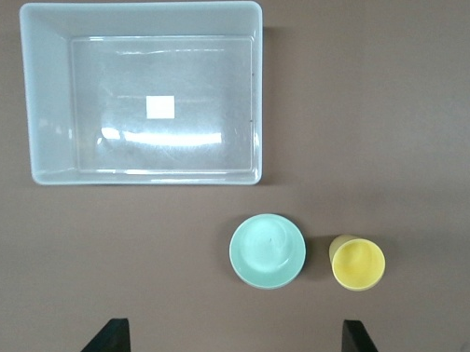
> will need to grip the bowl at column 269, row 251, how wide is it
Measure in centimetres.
About 12.2 cm.
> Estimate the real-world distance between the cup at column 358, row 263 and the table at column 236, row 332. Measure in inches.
About 9.5 in.
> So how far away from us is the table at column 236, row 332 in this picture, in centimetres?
About 62.2 cm.
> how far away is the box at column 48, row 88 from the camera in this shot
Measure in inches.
About 20.5 in.
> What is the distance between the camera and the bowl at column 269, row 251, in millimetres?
About 602 mm.
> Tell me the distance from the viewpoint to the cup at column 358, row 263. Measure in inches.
About 22.5 in.
